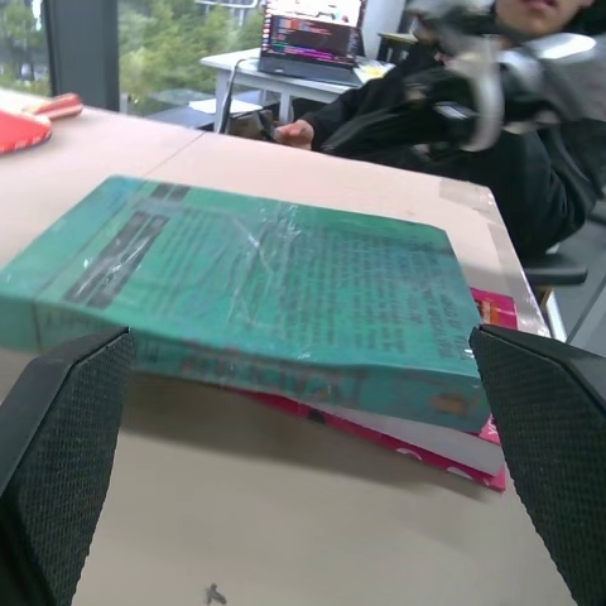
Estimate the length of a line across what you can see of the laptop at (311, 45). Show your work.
True span ≈ 24.7 cm
Edge pixels: (263, 38), (357, 52)
Span in pixels = √((357 - 263)² + (52 - 38)²) = 95 px
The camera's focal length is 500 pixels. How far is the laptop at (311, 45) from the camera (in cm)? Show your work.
Distance = focal length × true span / span in pixels = 500 × 24.7 / 95 = 130.0 cm
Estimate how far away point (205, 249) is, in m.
0.268
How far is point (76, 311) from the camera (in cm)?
21.1
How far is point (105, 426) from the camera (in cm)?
8.4
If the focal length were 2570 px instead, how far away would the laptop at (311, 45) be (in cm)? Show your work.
Distance = focal length × true span / span in pixels = 2570 × 24.7 / 95 = 668.2 cm
